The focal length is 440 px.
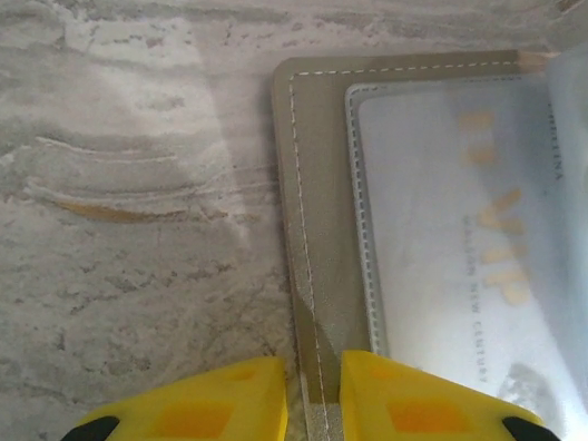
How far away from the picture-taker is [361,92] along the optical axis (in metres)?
0.10

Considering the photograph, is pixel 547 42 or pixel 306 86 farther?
pixel 547 42

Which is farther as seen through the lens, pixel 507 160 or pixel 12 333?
pixel 507 160

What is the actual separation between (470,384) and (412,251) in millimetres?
34

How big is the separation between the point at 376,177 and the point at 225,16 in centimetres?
4.7

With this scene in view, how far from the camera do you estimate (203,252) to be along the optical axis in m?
0.09

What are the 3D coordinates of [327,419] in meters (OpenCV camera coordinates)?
(0.007, 0.043, 0.095)

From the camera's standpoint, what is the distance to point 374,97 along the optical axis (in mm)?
98

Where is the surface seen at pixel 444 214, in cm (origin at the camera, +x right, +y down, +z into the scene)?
(3.5, -0.1, 9.9)

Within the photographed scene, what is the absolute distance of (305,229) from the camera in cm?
9.4

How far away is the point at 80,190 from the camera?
3.22 inches

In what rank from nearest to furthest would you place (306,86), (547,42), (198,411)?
1. (198,411)
2. (306,86)
3. (547,42)

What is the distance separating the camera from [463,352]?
99 millimetres

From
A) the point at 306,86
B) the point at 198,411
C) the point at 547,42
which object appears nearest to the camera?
the point at 198,411

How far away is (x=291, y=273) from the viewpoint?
94mm

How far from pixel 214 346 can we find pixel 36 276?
3.6 cm

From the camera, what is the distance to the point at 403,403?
7.0cm

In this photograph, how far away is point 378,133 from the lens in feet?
0.32

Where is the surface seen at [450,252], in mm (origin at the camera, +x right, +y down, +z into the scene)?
(36, 7, 99)

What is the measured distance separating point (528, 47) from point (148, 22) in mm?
95

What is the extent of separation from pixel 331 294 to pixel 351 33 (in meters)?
0.06

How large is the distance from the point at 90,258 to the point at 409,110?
0.243 ft
